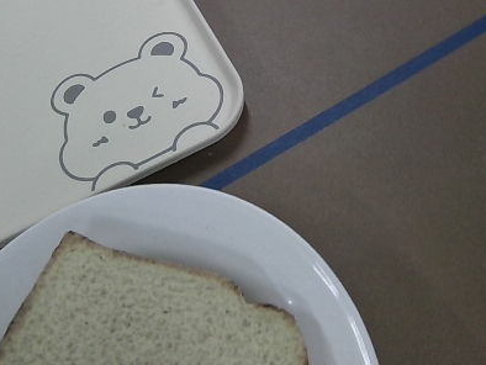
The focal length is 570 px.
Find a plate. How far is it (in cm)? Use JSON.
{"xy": [194, 226], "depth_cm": 28.9}
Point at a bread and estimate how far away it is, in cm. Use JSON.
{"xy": [116, 333], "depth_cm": 24.8}
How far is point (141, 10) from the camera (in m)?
0.43
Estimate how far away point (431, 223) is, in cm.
29.4
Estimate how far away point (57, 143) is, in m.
0.38
